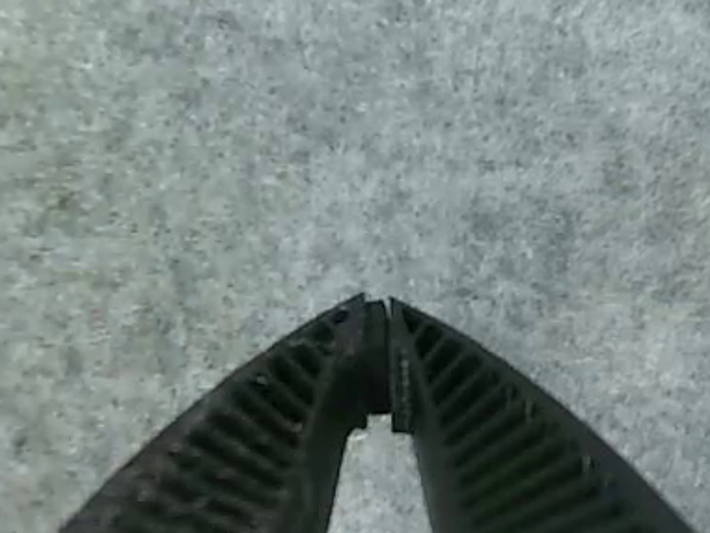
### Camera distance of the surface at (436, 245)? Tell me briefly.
About 5.4 in from the camera.

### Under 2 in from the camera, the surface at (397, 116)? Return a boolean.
False

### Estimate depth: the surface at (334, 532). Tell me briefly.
Around 6.0 in.

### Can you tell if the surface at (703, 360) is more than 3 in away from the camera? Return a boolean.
True

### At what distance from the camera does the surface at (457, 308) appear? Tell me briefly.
It's 5.5 in away.

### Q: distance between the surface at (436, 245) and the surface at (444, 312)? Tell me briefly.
Roughly 0.5 in in a straight line.

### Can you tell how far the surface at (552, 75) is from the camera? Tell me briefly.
Roughly 5.0 in.

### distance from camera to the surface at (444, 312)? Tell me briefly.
I'd say 5.5 in.

